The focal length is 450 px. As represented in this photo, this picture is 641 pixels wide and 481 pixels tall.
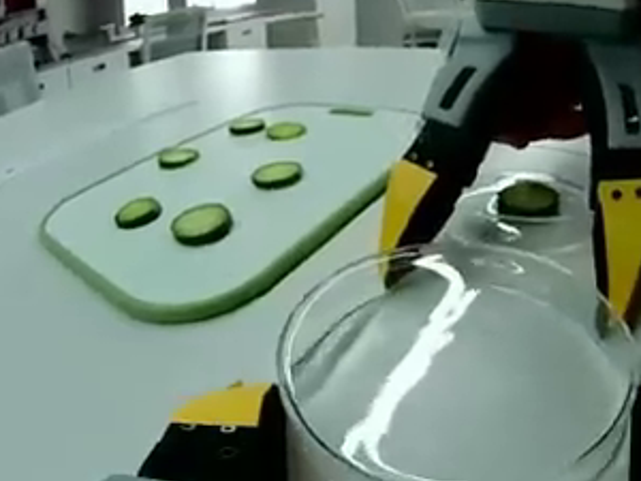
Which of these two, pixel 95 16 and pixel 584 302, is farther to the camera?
pixel 95 16

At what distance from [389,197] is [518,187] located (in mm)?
88

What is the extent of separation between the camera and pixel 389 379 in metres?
0.137

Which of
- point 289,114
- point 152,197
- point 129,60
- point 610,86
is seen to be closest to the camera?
point 610,86

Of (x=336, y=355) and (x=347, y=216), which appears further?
(x=347, y=216)

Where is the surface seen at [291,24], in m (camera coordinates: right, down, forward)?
(-0.346, -1.898, 3.770)

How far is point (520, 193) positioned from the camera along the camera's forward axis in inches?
8.60

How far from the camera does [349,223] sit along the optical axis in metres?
0.231

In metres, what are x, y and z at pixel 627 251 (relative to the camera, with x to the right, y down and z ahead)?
(0.102, 0.007, 0.127)

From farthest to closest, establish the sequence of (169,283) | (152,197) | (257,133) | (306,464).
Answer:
(257,133)
(152,197)
(169,283)
(306,464)

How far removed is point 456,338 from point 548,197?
11.3 centimetres

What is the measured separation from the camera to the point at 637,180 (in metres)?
0.131

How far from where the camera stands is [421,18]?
86.15 inches

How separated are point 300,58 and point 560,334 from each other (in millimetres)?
764

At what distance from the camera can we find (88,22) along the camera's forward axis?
18.309 feet

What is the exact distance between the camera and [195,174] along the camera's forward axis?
0.306m

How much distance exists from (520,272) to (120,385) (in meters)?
0.153

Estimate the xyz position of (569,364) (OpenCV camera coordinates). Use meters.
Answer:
(0.074, 0.042, 0.123)

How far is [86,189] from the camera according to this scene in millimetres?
311

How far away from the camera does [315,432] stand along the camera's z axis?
0.120 m

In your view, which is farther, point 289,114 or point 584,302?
point 289,114

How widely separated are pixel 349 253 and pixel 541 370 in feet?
0.345

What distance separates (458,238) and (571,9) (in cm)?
11.5
